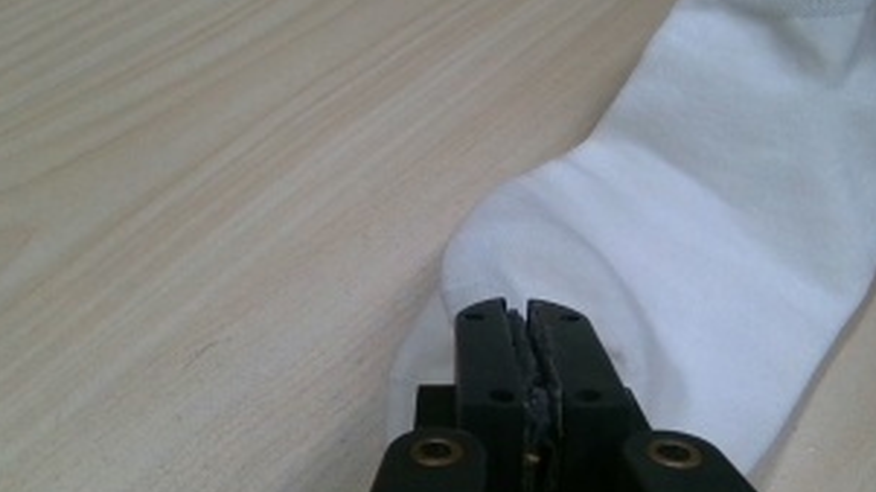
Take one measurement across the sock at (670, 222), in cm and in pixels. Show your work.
Actual span ≈ 7.9 cm
Opposite edges: (576, 149), (828, 346)
Span in the image = √((828 - 576)² + (346 - 149)²) = 320 px
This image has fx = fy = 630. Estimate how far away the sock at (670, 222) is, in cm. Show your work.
Depth = focal length · actual span / span in the image = 630 · 7.9 / 320 = 15.6 cm
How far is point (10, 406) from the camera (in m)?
0.14
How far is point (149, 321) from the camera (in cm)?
14.8
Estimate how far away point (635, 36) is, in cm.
21.0
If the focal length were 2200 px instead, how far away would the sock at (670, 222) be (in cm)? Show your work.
Depth = focal length · actual span / span in the image = 2200 · 7.9 / 320 = 54.3 cm
